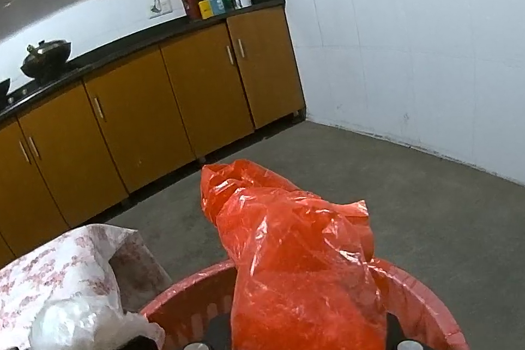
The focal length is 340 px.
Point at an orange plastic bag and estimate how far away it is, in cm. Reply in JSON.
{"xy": [309, 321], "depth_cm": 7.6}
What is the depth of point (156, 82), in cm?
148.9
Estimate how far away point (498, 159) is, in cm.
115.1
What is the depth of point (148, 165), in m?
1.612
